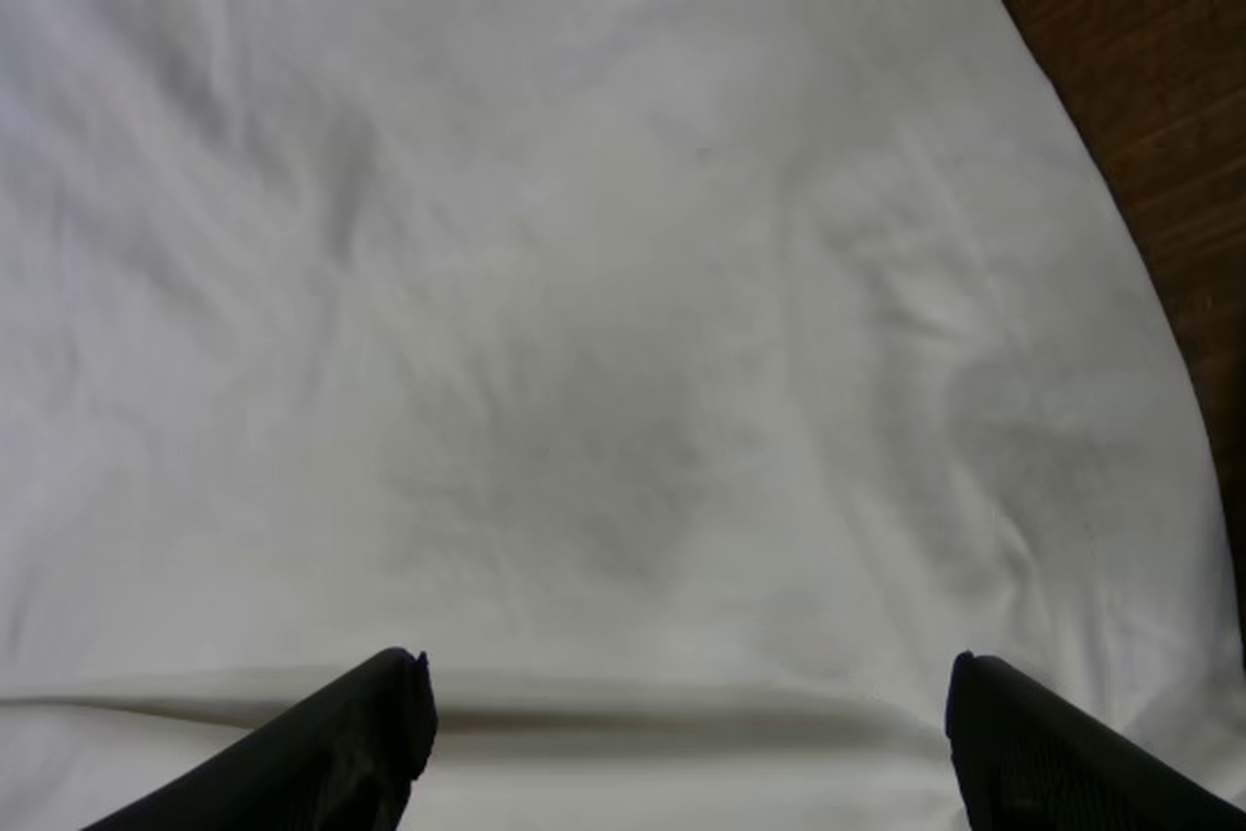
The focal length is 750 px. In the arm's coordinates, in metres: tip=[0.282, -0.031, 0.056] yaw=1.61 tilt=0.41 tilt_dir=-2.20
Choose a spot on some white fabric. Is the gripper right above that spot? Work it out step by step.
White fabric: at (566, 342)
Where the gripper would land: (794, 523)
Error right in the image ≈ -0.053 m
Error up in the image ≈ 0.036 m
Image right, in the arm's axes = (cos(yaw), sin(yaw)) = (cos(1.61), sin(1.61)) = (-0.039, 0.999)
Image up, in the arm's axes = (-sin(yaw), cos(yaw)) = (-0.999, -0.039)
Move = error right × image right + error up × image up = -0.053 × (-0.039, 0.999) + 0.036 × (-0.999, -0.039) = (-0.034, -0.054) m
New position = tip + move = (0.282, -0.031) + (-0.034, -0.054) = (0.248, -0.085) m
Distance to move = √((-0.034)² + (-0.054)²) = 0.064 m
Lined up (within 0.02 m)? 0.064 ≥ 0.02, so no
